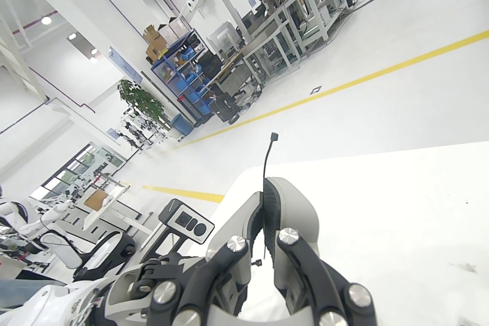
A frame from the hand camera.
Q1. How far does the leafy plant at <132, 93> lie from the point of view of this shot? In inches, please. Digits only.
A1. 181.6

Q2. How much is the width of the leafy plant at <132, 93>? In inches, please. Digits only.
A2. 21.5

